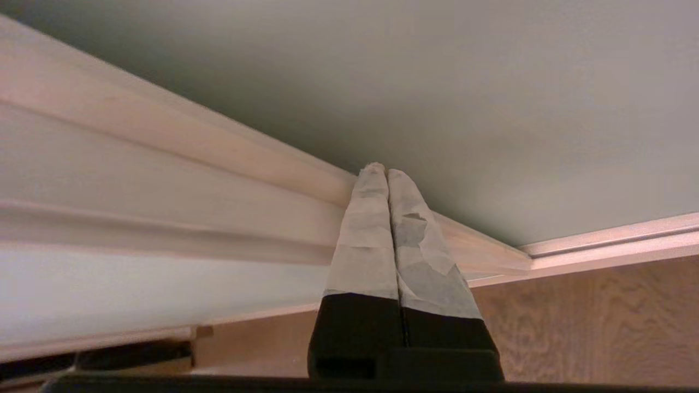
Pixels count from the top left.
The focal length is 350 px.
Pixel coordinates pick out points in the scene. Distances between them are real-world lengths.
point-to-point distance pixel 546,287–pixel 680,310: 19 cm.
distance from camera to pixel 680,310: 55 cm.
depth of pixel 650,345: 55 cm.
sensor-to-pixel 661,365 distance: 54 cm.
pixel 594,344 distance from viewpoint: 59 cm.
